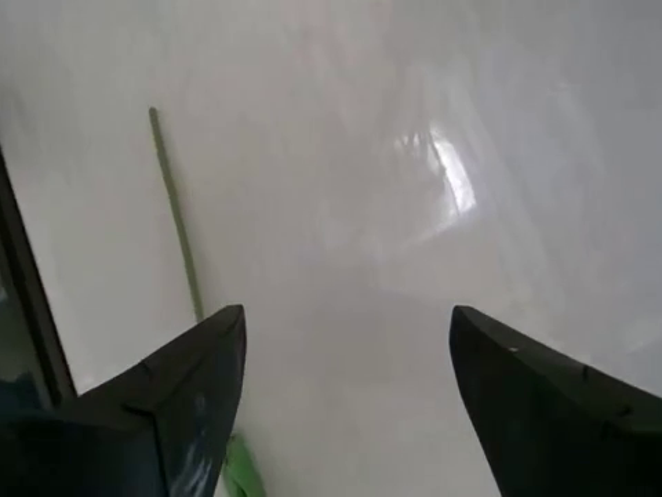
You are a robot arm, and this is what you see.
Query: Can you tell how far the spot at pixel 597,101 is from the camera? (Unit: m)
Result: About 0.240 meters.
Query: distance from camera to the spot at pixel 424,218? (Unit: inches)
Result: About 9.4 inches.
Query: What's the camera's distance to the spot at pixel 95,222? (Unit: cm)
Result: About 24.4 centimeters.
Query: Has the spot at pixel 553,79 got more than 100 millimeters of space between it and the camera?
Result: Yes.
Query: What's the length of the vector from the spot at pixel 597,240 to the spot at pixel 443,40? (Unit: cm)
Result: About 13.4 centimeters.
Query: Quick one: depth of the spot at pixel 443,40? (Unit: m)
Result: About 0.245 meters.
